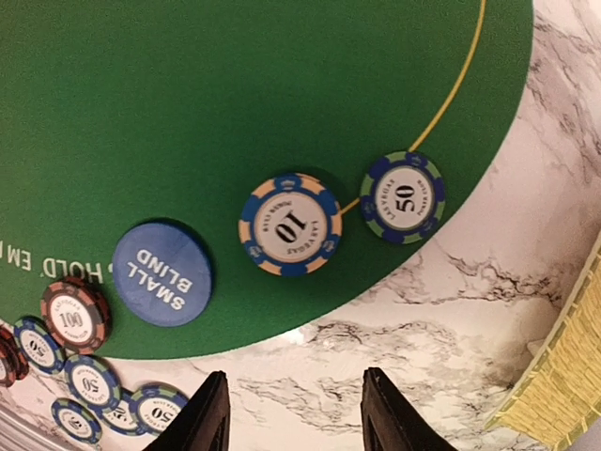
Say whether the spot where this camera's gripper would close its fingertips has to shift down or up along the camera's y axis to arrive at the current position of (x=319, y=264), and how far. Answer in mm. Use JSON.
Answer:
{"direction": "up", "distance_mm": 35}

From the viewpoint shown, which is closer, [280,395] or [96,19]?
[96,19]

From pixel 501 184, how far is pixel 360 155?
79 millimetres

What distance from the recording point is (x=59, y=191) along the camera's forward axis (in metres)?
0.127

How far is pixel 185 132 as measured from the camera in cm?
12.7

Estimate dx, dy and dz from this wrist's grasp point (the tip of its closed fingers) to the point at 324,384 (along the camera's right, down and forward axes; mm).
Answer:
(15, 32, 61)

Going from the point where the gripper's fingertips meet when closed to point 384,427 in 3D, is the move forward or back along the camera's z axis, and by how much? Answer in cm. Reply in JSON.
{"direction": "back", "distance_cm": 2.5}

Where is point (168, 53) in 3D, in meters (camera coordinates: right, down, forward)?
(-0.054, -0.074, 0.120)

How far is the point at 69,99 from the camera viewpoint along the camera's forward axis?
4.73 inches

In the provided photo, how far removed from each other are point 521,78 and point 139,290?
21.8 cm

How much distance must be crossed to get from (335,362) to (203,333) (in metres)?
0.067

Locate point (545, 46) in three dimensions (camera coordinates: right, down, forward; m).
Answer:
(0.145, -0.102, 0.128)

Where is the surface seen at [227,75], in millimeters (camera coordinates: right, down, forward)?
(-27, -61, 124)

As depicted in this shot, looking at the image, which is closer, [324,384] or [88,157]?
[88,157]

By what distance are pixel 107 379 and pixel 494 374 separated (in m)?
0.230

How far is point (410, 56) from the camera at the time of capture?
12.5cm

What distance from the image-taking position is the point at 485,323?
15.4 cm

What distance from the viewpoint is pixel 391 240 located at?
0.136 meters

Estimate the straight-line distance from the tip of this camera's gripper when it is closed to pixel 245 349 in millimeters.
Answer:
61

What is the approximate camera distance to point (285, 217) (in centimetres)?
12.5

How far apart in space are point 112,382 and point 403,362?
158 millimetres

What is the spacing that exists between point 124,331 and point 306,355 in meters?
0.092

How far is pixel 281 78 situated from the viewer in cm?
12.5

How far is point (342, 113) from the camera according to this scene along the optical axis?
129mm
